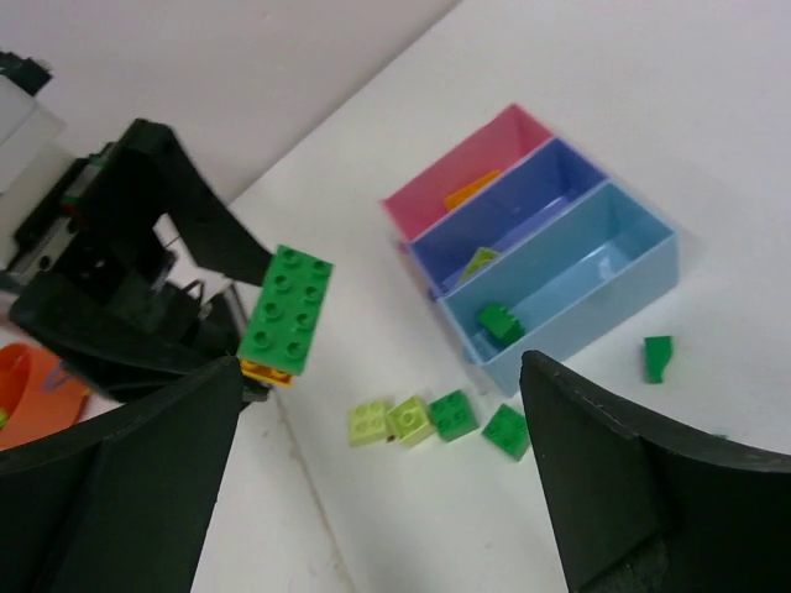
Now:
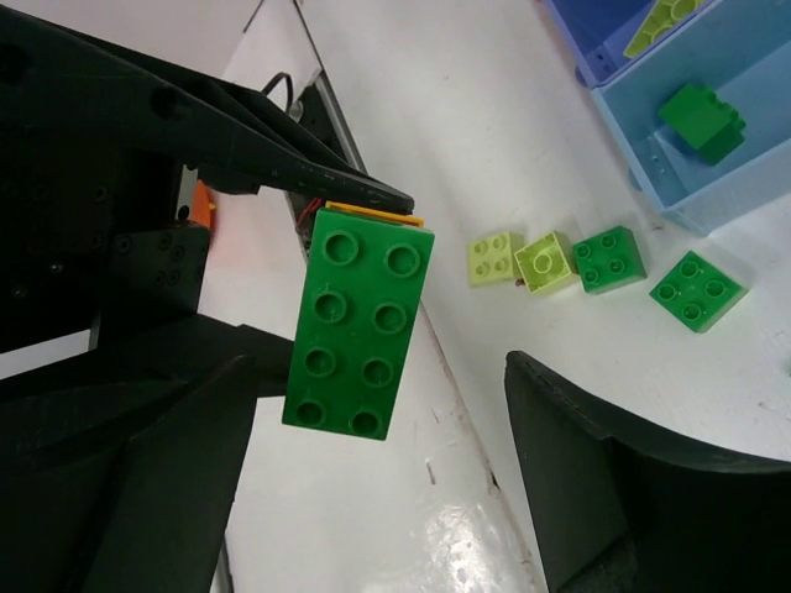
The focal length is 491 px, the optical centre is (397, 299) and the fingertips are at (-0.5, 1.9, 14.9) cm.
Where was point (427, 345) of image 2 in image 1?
[307, 503]
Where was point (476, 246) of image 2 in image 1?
[357, 410]
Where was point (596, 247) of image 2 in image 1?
[444, 404]
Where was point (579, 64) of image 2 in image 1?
[431, 283]
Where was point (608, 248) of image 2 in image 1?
[452, 403]
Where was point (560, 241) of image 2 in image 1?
[419, 402]
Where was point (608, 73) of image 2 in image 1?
[447, 291]
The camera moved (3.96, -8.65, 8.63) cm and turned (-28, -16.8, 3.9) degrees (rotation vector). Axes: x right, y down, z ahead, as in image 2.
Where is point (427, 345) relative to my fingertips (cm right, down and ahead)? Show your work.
Same point in image 1: (307, 503)
Lens distortion: small
Corrected for the turn = (307, 503) rotated by (28, 16.8, -3.9) degrees = (461, 251)
Disparity in y = 251 - 345 = -94 px
Pixels from centre = 251 - 299 = -48 px
Depth = (focal length · move down - pixels from centre · move ahead) / disparity = (491 · (-8.65) - (-48) · 8.63) / (-94) = (-4247.15 - (-414.24)) / (-94) = -3832.91 / (-94) = 40.8 cm
Right of the camera = (x - centre x) · depth / focal length = (427 - 397) · 40.8 / 491 = 2.5 cm
Down from the camera = (y - centre y) · depth / focal length = (345 - 299) · 40.8 / 491 = 3.8 cm
Offset = (right, down, depth) - fingertips = (2.5, 3.8, 40.8) - (-0.5, 1.9, 14.9) = (3.0, 1.9, 25.9) cm
Would the fingertips close on that exact spot? no
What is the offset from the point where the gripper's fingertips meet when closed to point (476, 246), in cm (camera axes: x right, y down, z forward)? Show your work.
Same point in image 1: (357, 410)
Lens distortion: small
Corrected for the turn = (357, 410) rotated by (28, 16.8, -3.9) degrees = (505, 160)
Disparity in y = 160 - 246 = -86 px
Pixels from centre = 160 - 299 = -139 px
Depth = (focal length · move down - pixels from centre · move ahead) / disparity = (491 · (-8.65) - (-139) · 8.63) / (-86) = (-4247.15 - (-1199.57)) / (-86) = -3047.58 / (-86) = 35.4 cm
Right of the camera = (x - centre x) · depth / focal length = (476 - 397) · 35.4 / 491 = 5.7 cm
Down from the camera = (y - centre y) · depth / focal length = (246 - 299) · 35.4 / 491 = -3.8 cm
Offset = (right, down, depth) - fingertips = (5.7, -3.8, 35.4) - (-0.5, 1.9, 14.9) = (6.2, -5.7, 20.5) cm
Would the fingertips close on that exact spot? no
